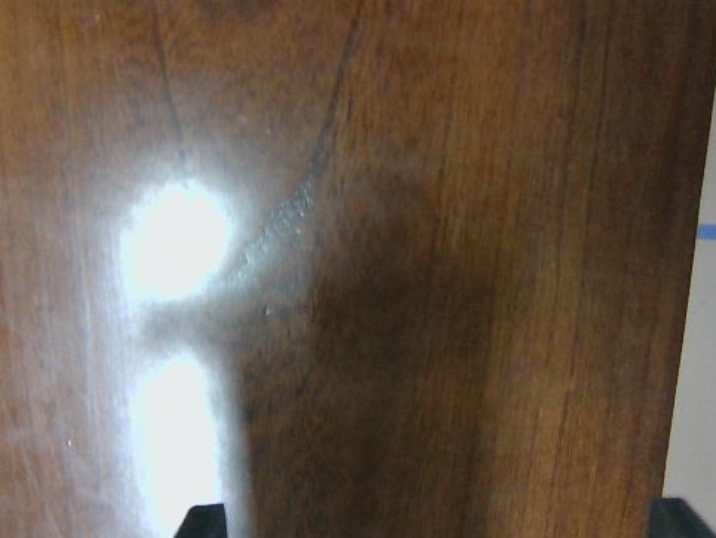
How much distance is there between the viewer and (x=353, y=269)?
22.9cm

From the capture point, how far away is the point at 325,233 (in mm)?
227

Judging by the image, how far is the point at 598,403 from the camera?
0.776 ft

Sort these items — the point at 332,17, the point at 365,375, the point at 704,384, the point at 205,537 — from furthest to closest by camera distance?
the point at 704,384, the point at 365,375, the point at 332,17, the point at 205,537

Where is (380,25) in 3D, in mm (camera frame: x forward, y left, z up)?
(214, -7, 76)

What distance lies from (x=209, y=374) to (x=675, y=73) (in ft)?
0.595

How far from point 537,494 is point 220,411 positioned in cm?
11.6

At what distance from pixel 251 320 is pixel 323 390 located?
0.114 ft

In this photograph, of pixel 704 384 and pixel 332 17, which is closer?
pixel 332 17

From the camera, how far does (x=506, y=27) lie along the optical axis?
214 mm

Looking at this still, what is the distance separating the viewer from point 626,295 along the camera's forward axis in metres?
0.229

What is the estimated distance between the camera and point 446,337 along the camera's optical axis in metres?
0.233

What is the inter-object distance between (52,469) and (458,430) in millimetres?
143

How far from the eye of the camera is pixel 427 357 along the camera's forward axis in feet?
0.769

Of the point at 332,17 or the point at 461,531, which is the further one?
the point at 461,531

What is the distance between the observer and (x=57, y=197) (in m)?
0.225

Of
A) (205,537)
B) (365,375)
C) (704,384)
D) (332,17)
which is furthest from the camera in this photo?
(704,384)

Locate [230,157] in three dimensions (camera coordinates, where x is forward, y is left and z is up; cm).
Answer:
(22.2, 4.1, 3.6)

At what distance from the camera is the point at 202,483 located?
0.245 m

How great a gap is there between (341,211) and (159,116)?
65 mm

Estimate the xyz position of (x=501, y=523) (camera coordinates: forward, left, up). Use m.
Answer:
(0.246, -0.052, -0.092)

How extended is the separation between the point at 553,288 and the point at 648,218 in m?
0.038

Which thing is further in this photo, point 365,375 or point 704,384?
point 704,384
